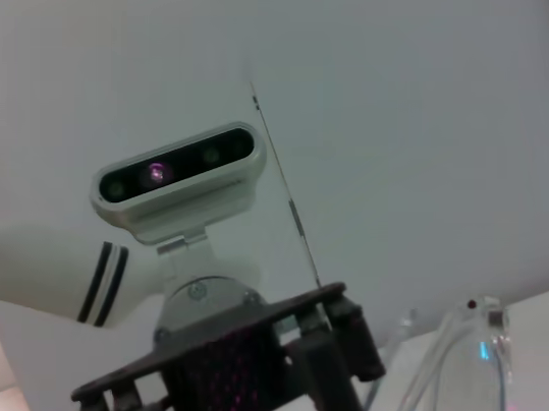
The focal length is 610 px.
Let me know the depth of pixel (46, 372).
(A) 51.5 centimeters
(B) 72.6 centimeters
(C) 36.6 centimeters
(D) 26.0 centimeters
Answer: B
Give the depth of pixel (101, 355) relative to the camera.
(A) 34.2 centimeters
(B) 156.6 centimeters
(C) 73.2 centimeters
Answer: C
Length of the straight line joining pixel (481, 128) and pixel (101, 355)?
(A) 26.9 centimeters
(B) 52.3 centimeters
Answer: B
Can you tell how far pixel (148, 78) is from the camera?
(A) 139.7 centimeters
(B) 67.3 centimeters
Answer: B
